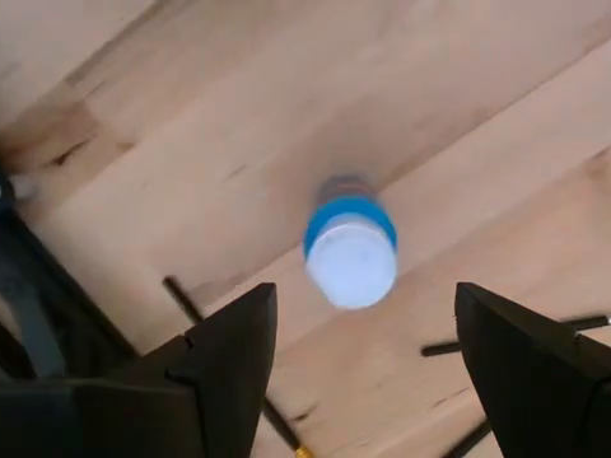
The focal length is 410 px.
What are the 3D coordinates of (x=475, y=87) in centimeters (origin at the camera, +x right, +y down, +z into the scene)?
(8.4, -7.0, 19.9)

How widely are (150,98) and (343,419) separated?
0.212 meters

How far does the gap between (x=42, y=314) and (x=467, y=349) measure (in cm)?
21.0

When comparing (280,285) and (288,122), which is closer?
(288,122)

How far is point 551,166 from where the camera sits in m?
0.205

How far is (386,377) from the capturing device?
242 millimetres

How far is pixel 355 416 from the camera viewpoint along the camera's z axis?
0.820 ft

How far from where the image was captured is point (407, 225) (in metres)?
0.218

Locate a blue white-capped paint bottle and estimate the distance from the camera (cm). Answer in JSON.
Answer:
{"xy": [350, 255], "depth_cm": 12.3}

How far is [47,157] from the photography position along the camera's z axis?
22.3cm

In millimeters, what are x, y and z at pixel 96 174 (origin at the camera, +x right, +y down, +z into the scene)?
(-110, -29, 224)

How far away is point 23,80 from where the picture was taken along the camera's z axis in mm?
215

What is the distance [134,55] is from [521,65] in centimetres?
19.0

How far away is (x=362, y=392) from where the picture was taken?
0.805ft

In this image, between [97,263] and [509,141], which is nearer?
[509,141]

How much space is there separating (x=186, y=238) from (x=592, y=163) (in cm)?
21.8

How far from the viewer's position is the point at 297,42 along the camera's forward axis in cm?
20.1
